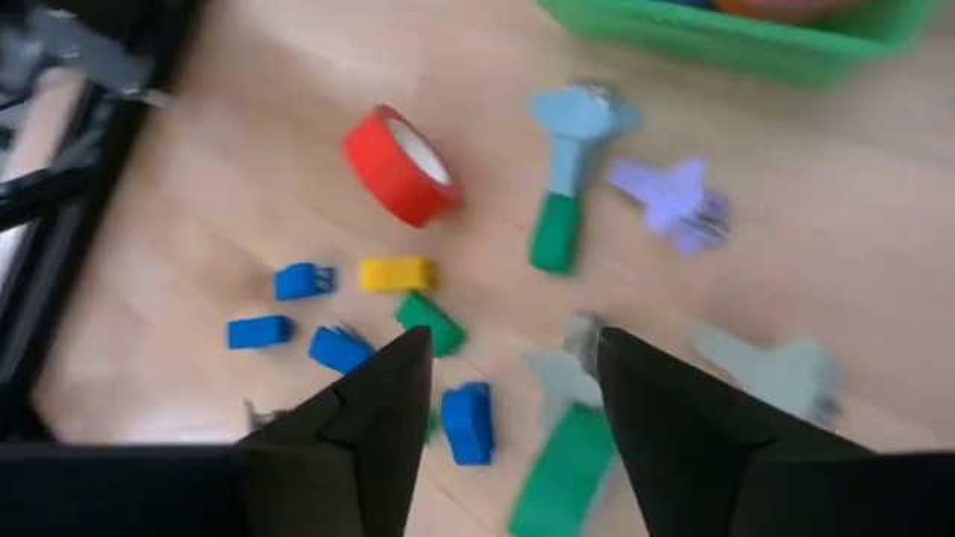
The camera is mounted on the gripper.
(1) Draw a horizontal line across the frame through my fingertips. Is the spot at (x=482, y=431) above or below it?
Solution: below
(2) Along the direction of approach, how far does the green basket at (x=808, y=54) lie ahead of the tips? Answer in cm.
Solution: 9
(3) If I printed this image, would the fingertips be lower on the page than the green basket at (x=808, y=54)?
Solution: yes
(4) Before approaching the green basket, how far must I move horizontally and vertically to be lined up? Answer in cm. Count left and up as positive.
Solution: (-11, 7)
